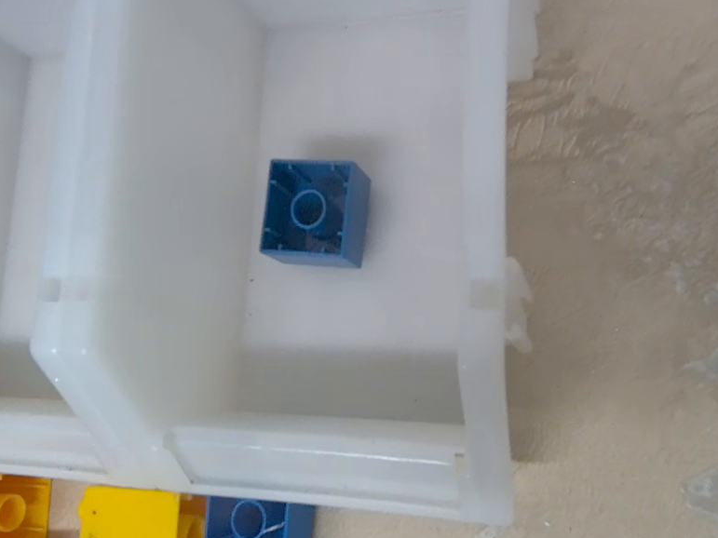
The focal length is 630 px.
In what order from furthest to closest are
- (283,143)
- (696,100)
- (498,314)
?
1. (283,143)
2. (696,100)
3. (498,314)

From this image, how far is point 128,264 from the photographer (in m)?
0.194

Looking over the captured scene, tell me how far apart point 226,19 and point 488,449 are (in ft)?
0.572

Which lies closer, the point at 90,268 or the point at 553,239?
the point at 90,268

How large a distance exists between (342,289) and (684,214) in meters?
0.123

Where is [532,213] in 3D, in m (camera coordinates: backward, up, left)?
(-0.221, 0.018, -0.063)

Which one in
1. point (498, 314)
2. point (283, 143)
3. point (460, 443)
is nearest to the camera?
point (498, 314)

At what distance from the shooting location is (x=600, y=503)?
7.71 inches

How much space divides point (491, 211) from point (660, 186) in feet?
0.313

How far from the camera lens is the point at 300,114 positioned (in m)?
0.258

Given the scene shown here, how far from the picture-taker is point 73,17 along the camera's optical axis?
20.4 centimetres

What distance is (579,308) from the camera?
209 mm

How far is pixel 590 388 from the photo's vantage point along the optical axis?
20.3 cm

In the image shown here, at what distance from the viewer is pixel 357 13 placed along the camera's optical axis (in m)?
0.255

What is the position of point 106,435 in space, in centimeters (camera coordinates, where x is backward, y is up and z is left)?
(-20.6, -5.0, 7.9)

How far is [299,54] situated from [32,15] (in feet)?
0.373

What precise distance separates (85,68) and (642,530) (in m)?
0.217

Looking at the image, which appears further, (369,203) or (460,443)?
(369,203)

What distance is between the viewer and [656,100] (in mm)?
213

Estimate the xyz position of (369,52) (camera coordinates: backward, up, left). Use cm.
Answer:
(-25.3, 7.8, -0.6)

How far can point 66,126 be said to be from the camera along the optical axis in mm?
197

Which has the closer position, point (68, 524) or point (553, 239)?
point (553, 239)

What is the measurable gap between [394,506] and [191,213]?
0.113 metres
